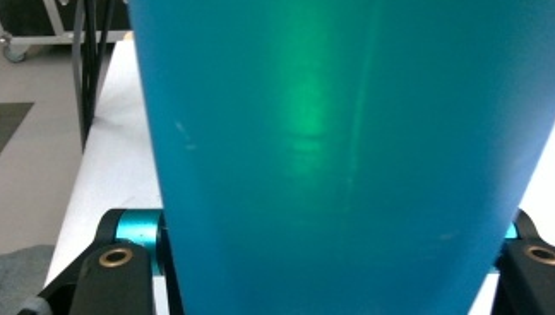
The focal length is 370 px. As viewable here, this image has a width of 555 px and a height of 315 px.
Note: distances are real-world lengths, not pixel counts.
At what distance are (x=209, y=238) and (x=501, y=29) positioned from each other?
4.6 cm

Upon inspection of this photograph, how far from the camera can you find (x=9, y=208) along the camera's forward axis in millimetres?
1122

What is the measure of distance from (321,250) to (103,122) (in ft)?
1.04

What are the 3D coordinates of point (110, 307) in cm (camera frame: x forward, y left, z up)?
(5.9, 2.7, -2.4)

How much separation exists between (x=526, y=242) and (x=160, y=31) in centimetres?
8.3

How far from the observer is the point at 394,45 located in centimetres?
3.9

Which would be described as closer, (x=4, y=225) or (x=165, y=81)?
(x=165, y=81)

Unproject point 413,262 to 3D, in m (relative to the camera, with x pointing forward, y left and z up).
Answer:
(0.057, -0.021, -0.016)

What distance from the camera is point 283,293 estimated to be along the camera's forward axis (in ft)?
0.20

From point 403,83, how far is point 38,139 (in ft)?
5.39

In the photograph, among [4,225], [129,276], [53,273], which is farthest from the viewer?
[4,225]

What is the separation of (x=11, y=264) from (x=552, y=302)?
1.285 feet

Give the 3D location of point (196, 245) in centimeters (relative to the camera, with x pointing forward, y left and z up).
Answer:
(6.1, 1.3, -1.5)

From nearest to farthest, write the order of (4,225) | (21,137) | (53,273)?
(53,273), (4,225), (21,137)

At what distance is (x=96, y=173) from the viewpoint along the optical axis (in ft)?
0.89

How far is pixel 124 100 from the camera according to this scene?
35.5 centimetres

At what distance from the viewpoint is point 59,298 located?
0.07 meters

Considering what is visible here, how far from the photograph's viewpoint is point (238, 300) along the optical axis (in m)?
0.06

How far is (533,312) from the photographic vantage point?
0.06 m

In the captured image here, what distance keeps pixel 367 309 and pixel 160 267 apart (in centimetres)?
4.7

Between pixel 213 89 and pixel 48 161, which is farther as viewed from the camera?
pixel 48 161

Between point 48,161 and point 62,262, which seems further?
point 48,161

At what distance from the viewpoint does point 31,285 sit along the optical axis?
303mm
